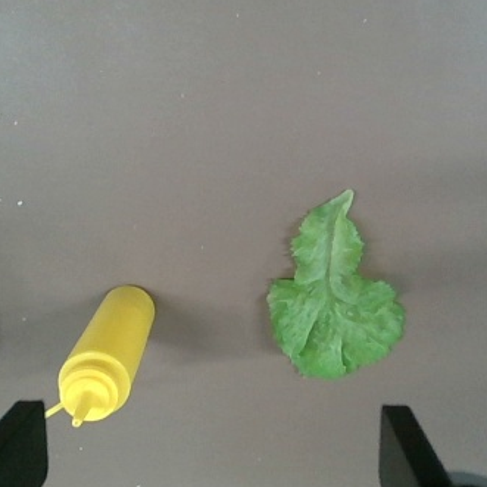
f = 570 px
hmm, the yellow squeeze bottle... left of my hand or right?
left

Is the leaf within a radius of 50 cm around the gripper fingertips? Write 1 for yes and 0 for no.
1

